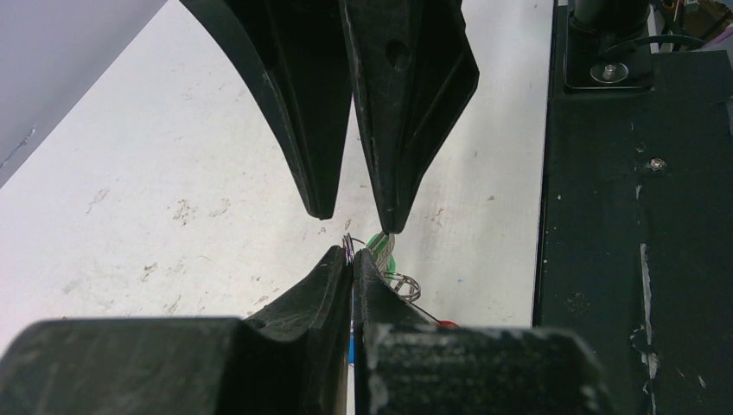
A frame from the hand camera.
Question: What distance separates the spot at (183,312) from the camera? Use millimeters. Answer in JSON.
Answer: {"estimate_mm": 333}

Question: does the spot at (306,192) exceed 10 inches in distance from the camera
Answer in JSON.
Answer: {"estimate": false}

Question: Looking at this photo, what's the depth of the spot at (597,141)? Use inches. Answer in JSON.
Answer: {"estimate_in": 12.3}

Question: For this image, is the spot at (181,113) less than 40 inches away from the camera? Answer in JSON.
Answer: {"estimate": true}

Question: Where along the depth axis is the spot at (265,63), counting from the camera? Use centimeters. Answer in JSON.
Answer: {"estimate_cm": 13.5}

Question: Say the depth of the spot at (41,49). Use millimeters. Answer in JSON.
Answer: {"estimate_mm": 589}

